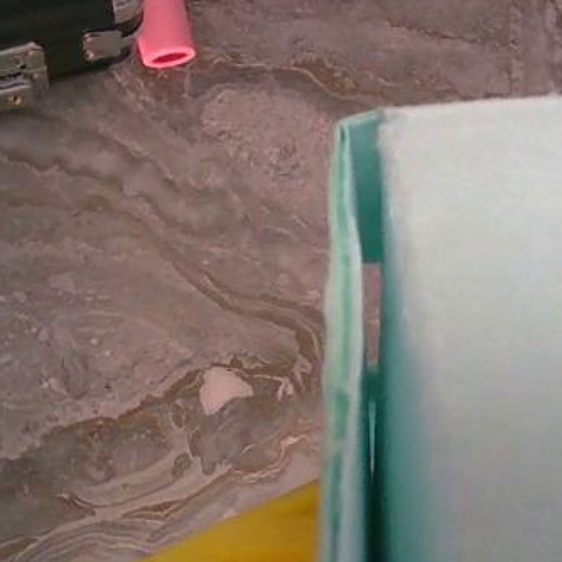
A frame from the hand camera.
Is the metal latch at pixel (x=7, y=78) on the left or right of the gripper as seen in the photo? Answer in JSON.
=> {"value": "left"}
The pink tube at pixel (x=164, y=41): still ahead of the fingertips after they advance 0.09 m in the direction they face? Answer in JSON.
=> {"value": true}
need to line the fingers up with the pink tube at pixel (x=164, y=41), which way, left or right? Answer in JSON.
=> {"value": "left"}
